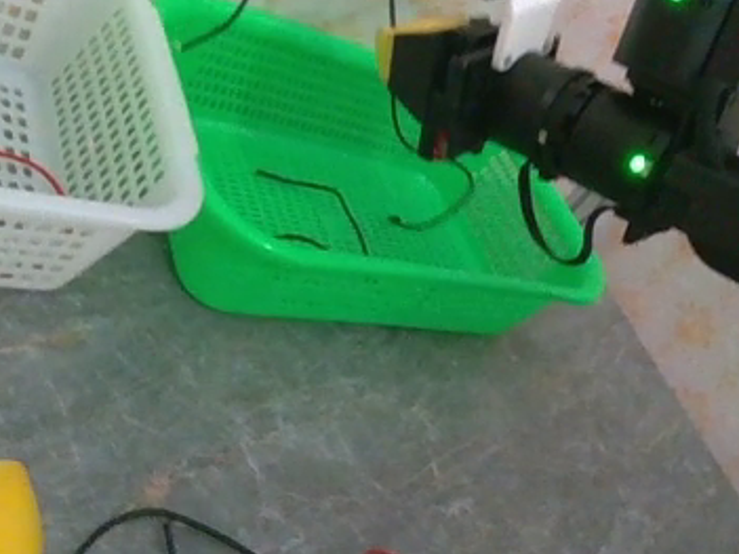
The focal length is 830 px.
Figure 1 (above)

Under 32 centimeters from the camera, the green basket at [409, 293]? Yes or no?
No
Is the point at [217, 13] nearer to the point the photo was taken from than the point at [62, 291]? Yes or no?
No
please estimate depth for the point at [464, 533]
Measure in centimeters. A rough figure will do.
Roughly 54 centimeters
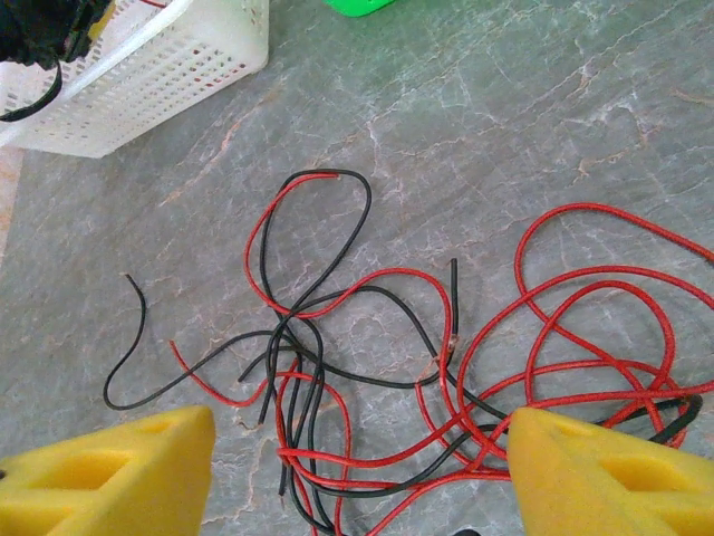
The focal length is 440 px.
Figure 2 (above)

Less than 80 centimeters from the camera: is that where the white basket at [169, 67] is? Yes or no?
Yes
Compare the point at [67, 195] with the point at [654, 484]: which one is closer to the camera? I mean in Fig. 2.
The point at [654, 484]
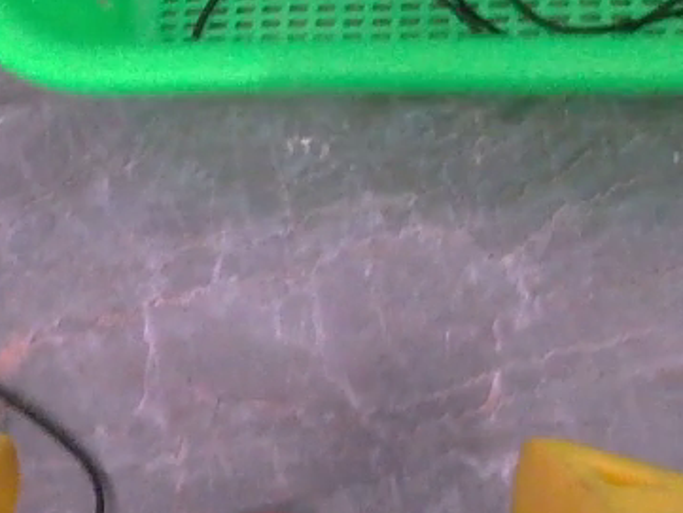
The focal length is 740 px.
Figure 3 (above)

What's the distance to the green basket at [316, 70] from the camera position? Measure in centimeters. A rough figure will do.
Roughly 21 centimeters
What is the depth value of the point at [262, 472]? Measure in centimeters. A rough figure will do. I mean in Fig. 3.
Roughly 29 centimeters
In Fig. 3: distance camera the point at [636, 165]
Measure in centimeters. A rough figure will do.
Roughly 29 centimeters
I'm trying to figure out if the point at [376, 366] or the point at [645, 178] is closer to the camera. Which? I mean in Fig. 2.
The point at [645, 178]
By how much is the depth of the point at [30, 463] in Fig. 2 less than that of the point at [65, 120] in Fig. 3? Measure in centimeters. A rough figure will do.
25 centimeters
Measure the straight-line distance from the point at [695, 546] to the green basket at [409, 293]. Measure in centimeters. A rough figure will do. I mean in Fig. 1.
Roughly 33 centimeters
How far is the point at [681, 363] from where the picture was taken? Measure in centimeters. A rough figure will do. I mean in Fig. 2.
Roughly 19 centimeters
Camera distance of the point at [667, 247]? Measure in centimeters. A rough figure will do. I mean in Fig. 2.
Roughly 20 centimeters
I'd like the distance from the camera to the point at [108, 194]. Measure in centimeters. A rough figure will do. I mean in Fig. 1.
Roughly 49 centimeters
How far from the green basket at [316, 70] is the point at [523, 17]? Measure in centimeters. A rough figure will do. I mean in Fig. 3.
Roughly 13 centimeters
